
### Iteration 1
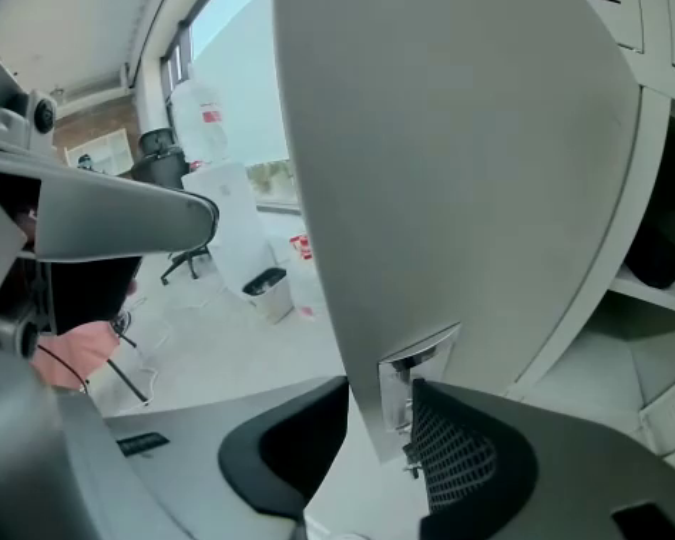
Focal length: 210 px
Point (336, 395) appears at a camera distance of 0.086 m.
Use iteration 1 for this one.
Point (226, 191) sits 1.097 m from the camera.

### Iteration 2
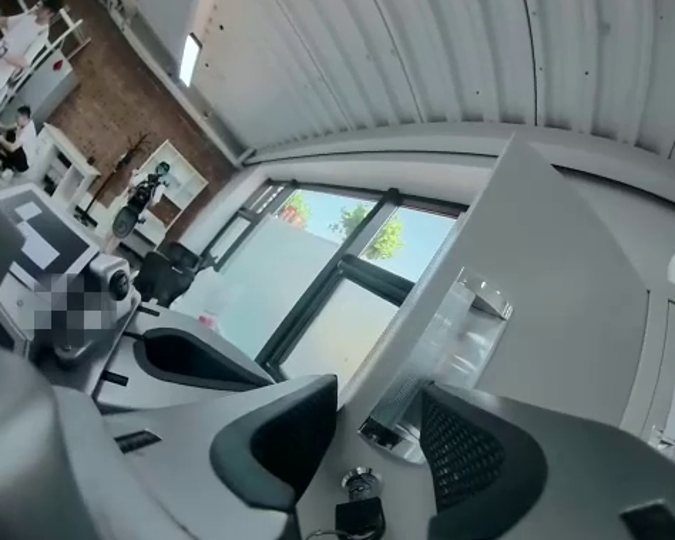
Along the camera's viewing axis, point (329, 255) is 1.614 m out.
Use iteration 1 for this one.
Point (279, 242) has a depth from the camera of 1.321 m.
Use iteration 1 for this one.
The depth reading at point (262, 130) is 1.373 m.
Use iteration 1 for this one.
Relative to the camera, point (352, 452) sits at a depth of 0.557 m.
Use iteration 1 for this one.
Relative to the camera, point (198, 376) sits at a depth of 0.991 m.
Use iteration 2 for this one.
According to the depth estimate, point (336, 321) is 1.224 m from the camera.
